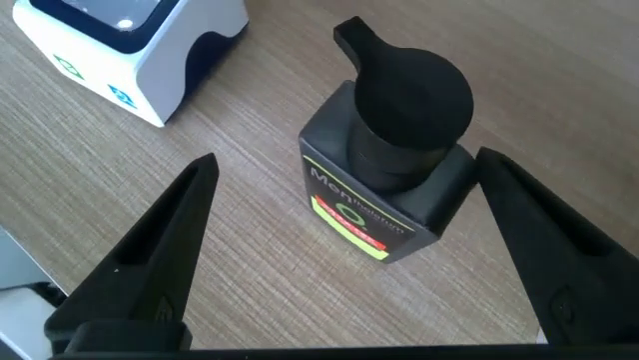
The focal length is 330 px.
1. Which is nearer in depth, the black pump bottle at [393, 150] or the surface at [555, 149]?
black pump bottle at [393, 150]
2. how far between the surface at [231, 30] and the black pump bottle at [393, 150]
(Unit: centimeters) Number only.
20.1
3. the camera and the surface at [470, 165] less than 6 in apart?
yep
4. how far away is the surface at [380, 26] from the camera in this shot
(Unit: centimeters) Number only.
26.5
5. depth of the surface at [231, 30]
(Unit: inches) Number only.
9.2
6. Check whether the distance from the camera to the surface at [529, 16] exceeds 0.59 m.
nope
